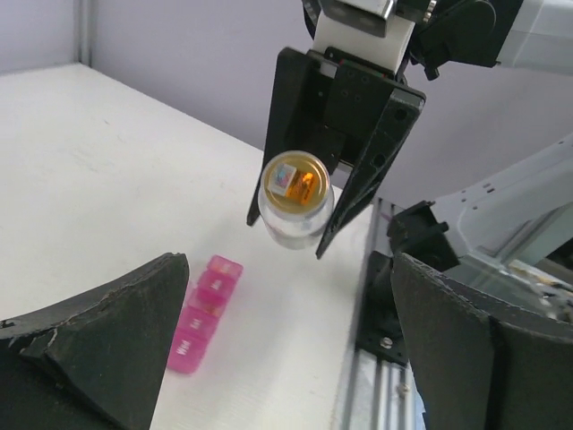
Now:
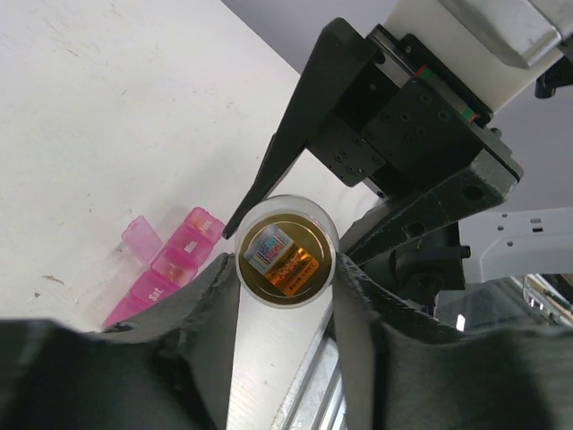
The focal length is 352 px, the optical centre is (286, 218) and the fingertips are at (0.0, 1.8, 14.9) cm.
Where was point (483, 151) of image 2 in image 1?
[395, 89]
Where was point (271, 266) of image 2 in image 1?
[287, 188]
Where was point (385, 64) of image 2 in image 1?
[321, 68]
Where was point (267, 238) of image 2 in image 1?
[279, 172]
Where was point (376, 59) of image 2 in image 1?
[315, 65]
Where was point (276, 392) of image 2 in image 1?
[324, 400]
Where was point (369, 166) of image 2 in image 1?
[336, 147]
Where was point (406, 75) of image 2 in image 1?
[335, 67]
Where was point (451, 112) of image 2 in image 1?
[368, 75]
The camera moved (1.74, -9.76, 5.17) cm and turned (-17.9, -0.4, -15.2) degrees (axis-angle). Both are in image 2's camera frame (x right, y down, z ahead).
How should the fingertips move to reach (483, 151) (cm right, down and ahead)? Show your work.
In image 1: (395, 89)
Lens distortion: small
Without the rotation = (395, 89) rotated by (17.9, 0.4, 15.2) degrees = (468, -13)
Disparity in y = -13 − 151 = -164 px
Pixels from centre = -13 − 218 = -231 px
Depth = (focal length × move down − pixels from centre × move ahead) / disparity = (352 × (-9.76) − (-231) × 5.17) / (-164) = (-3435.52 − (-1194.27)) / (-164) = -2241.25 / (-164) = 13.7 cm
Right of the camera = (x − centre x) × depth / focal length = (483 − 286) × 13.7 / 352 = 7.7 cm
Down from the camera = (y − centre y) × depth / focal length = (151 − 218) × 13.7 / 352 = -2.6 cm
Offset = (right, down, depth) − fingertips = (7.7, -2.6, 13.7) − (0.0, 1.8, 14.9) = (7.7, -4.4, -1.2) cm
Between the fingers? no
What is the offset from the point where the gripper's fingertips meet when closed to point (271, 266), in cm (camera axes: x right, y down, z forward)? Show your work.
In image 1: (287, 188)
Lens distortion: small
Without the rotation = (287, 188) rotated by (17.9, 0.4, 15.2) degrees = (313, 73)
Disparity in y = 73 − 266 = -193 px
Pixels from centre = 73 − 218 = -145 px
Depth = (focal length × move down − pixels from centre × move ahead) / disparity = (352 × (-9.76) − (-145) × 5.17) / (-193) = (-3435.52 − (-749.65)) / (-193) = -2685.87 / (-193) = 13.9 cm
Right of the camera = (x − centre x) × depth / focal length = (271 − 286) × 13.9 / 352 = -0.6 cm
Down from the camera = (y − centre y) × depth / focal length = (266 − 218) × 13.9 / 352 = 1.9 cm
Offset = (right, down, depth) − fingertips = (-0.6, 1.9, 13.9) − (0.0, 1.8, 14.9) = (-0.6, 0.1, -1.0) cm
Between the fingers? yes
